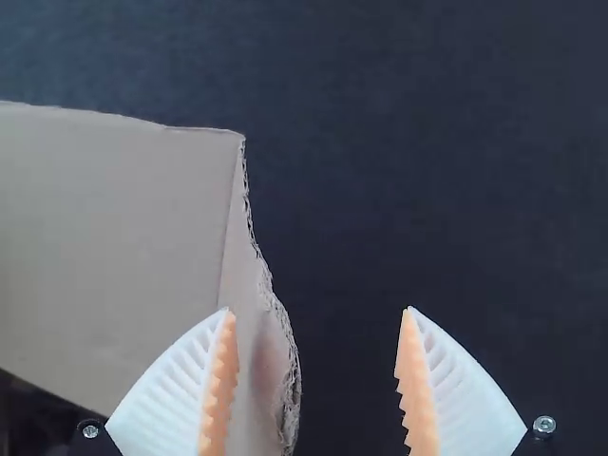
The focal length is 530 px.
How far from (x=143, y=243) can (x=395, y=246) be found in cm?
16.7

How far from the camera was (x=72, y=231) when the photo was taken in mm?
187

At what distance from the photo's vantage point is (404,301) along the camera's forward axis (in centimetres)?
29.8

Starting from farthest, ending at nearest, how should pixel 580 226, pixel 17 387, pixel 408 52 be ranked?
pixel 408 52, pixel 580 226, pixel 17 387

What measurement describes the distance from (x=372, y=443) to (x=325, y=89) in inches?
8.99

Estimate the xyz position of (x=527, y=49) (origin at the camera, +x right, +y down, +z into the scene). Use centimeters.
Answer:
(17.0, -14.9, 35.3)

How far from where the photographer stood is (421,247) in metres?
0.31

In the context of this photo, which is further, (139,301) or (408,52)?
(408,52)

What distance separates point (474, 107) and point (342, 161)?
0.10 m

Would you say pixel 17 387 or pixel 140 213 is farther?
pixel 17 387

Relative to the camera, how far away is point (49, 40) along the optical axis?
374 millimetres

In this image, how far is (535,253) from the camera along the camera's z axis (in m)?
0.30

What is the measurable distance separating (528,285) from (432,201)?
0.08 metres

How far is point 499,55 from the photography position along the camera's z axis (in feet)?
1.15

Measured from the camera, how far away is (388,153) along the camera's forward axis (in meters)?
0.33

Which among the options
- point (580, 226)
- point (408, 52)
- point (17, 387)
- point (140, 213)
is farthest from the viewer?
point (408, 52)

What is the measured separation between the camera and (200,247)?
0.591ft

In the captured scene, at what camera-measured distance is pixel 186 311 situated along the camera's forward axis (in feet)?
0.60

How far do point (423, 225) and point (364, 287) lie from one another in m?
0.05

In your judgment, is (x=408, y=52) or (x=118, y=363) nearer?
(x=118, y=363)

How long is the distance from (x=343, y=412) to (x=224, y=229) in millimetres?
151

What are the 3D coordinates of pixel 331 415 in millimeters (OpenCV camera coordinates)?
(11, 99, 280)

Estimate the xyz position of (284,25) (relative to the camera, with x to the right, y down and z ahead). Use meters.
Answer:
(-0.020, -0.160, 0.363)
